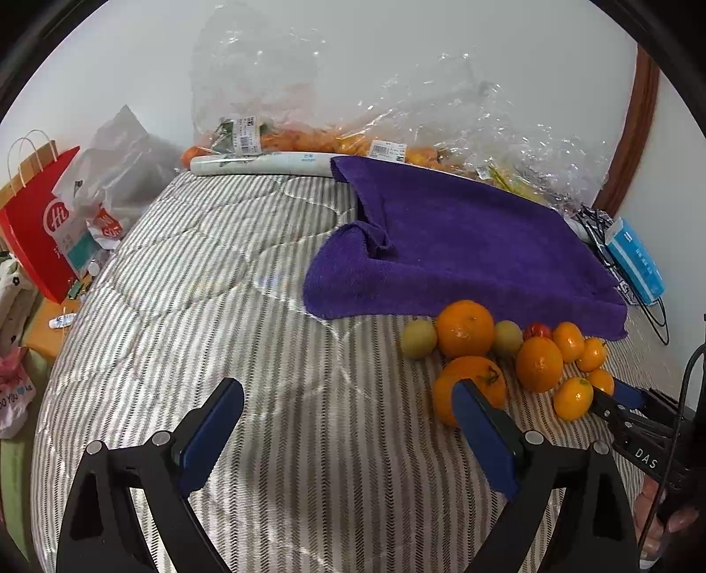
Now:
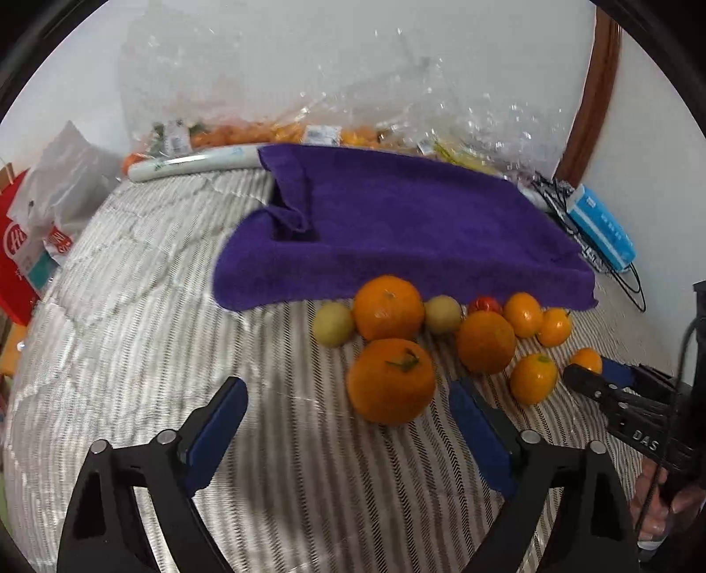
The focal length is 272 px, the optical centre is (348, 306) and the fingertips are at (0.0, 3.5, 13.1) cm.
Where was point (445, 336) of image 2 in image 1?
[505, 356]
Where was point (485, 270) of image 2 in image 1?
[541, 301]
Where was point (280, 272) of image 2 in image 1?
[369, 286]
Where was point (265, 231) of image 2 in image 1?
[359, 246]
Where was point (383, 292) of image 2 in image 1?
[466, 315]
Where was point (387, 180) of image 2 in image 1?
[451, 203]
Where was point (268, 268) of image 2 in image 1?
[359, 281]
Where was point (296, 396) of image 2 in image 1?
[385, 402]
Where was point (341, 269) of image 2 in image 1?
[425, 289]
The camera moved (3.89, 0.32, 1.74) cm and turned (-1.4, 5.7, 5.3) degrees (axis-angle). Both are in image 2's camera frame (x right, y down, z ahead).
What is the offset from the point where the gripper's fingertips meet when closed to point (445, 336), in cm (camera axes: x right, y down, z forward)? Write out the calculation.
In image 1: (505, 356)
Lens distortion: too large to triangulate
Estimated depth: about 16.6 cm
Right of the camera: about 6.2 cm
Down from the camera: about 1.9 cm
From the fingertips = (right, down, depth) - fingertips = (6.2, 1.9, 16.6) - (0.0, 3.5, 13.1) = (6.2, -1.6, 3.5) cm
Between the fingers? no
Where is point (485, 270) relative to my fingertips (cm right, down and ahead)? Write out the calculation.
In image 1: (541, 301)
Lens distortion: too large to triangulate
Estimated depth: about 17.9 cm
Right of the camera: about 9.9 cm
Down from the camera: about -2.6 cm
From the fingertips = (right, down, depth) - fingertips = (9.9, -2.6, 17.9) - (0.0, 3.5, 13.1) = (9.9, -6.1, 4.8) cm
Between the fingers? no
